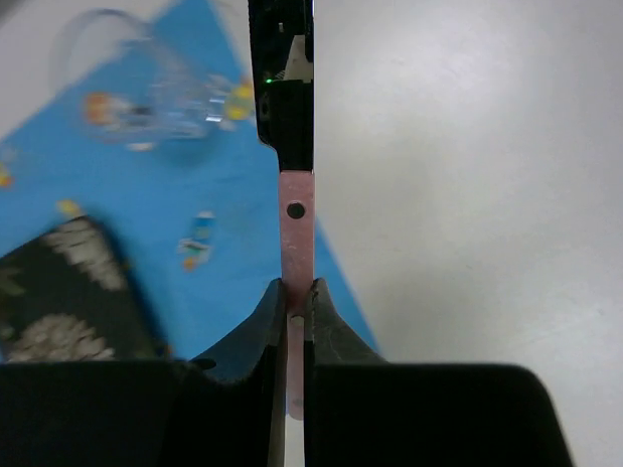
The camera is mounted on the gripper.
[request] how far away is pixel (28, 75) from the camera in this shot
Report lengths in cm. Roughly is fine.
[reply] Close to 42 centimeters.
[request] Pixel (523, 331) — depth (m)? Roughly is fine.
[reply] The camera is 0.30 meters from pixel (523, 331).
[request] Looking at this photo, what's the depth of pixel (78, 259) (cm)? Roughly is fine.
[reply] About 39 centimeters from the camera.
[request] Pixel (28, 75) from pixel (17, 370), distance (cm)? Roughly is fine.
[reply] About 51 centimeters.
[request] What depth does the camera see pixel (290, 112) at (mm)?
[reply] 110 millimeters from the camera.
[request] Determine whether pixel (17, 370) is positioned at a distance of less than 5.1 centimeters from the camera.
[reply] yes
